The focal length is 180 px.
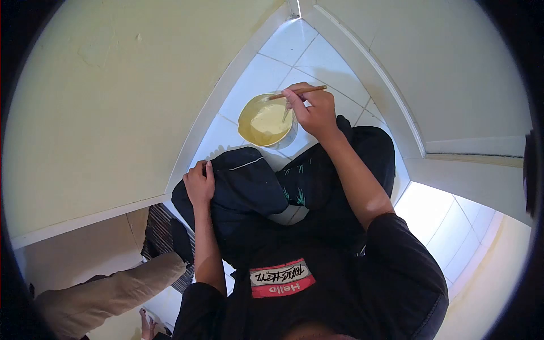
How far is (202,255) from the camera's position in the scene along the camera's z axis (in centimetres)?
40.7

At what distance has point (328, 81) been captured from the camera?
0.54m

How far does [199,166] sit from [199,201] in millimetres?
108

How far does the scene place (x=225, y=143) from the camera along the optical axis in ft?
2.13

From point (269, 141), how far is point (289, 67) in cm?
29.7

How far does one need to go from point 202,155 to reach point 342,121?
0.54 m

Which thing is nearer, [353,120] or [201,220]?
[201,220]

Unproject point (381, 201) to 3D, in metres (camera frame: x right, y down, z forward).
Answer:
(0.247, 0.060, 0.325)

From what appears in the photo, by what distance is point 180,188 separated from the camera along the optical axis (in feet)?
1.75

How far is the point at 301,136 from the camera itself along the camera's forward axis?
1.925 ft

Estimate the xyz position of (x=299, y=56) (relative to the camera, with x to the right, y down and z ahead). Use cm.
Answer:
(11.2, -44.7, 54.8)

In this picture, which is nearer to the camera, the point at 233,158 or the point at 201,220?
the point at 201,220

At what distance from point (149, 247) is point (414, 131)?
54.60 inches

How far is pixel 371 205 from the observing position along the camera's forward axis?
33.1cm

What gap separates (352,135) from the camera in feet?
1.33

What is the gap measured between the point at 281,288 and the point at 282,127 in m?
0.45

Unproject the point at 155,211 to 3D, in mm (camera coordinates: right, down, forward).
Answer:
(-611, 204, 775)

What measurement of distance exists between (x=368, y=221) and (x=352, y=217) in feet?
0.26

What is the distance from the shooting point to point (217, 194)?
1.615 feet

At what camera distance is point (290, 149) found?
23.52 inches
